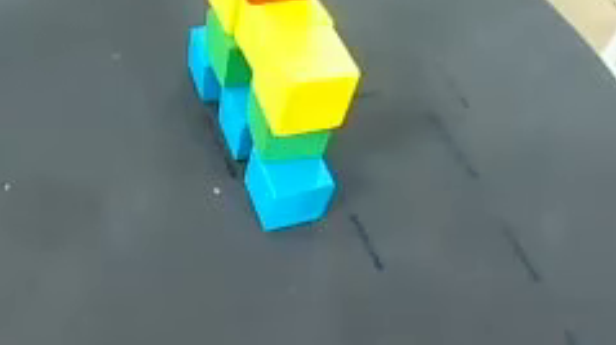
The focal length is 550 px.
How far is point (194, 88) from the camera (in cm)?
30.3
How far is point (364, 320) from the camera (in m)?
0.236
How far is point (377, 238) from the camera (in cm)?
26.0
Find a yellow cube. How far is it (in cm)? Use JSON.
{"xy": [308, 70], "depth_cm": 19.2}
